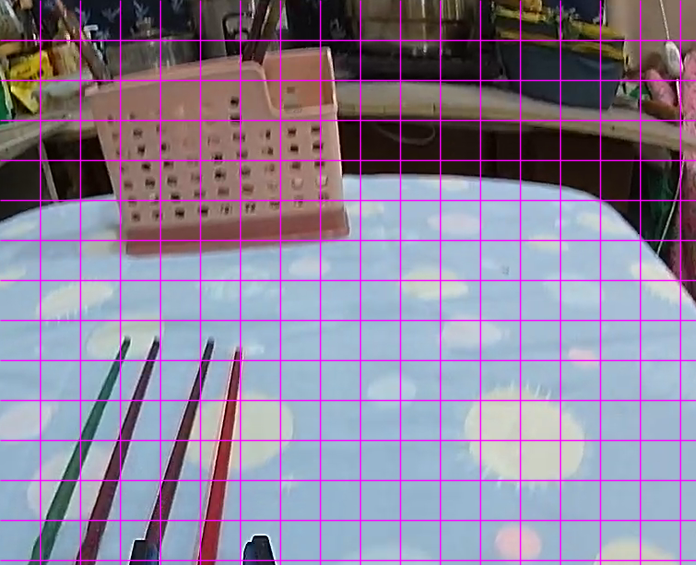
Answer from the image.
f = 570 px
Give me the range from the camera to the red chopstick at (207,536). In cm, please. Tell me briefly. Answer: Looks like 20.3 centimeters.
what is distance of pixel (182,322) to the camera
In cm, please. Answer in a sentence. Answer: Its depth is about 35.1 centimeters.
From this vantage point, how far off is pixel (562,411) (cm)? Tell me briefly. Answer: Somewhere near 27.3 centimeters.
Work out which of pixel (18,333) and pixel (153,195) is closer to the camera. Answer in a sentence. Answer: It's pixel (18,333).
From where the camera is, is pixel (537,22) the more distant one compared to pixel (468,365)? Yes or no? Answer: yes
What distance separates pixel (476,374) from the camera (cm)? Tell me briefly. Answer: Roughly 29.8 centimeters from the viewpoint.
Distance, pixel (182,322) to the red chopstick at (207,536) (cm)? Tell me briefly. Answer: Roughly 17.4 centimeters in a straight line.
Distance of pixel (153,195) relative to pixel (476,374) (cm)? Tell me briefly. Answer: 28.6 centimeters
